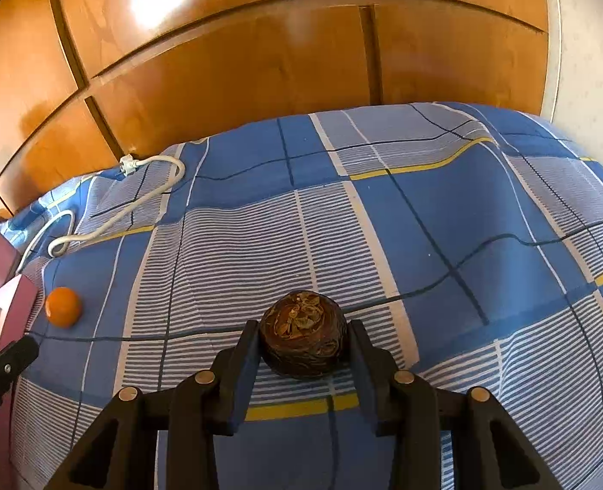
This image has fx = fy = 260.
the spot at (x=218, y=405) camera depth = 6cm.
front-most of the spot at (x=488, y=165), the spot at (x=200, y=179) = The spot at (x=488, y=165).
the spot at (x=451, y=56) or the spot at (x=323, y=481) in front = The spot at (x=323, y=481).
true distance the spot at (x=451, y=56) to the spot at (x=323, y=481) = 47cm.
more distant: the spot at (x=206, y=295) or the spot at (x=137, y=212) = The spot at (x=137, y=212).
